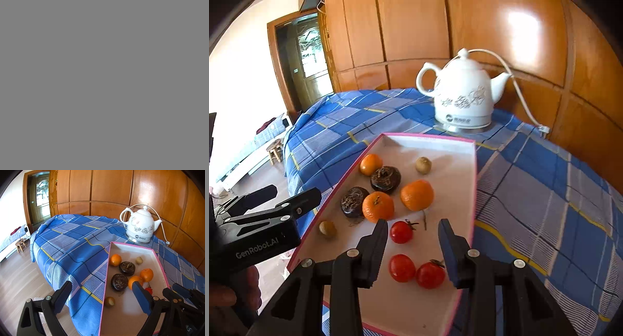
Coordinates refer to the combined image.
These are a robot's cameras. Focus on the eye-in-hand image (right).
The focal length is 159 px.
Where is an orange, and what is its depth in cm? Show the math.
Pixel: (371, 164)
Opposite edges: (360, 171), (379, 156)
Size in the image = sqrt((379 - 360)^2 + (171 - 156)^2) = 24 px
Real size ≈ 3.9 cm
Depth = focal length * real size / size in the image = 159 * 3.9 / 24 = 25.8 cm
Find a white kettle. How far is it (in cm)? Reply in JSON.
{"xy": [464, 95], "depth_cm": 28.2}
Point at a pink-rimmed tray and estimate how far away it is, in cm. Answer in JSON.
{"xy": [473, 181], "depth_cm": 20.1}
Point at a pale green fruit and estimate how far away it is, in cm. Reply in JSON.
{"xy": [423, 164], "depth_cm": 24.1}
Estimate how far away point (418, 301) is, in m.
0.125
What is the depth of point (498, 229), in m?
0.171
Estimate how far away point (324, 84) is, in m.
3.022
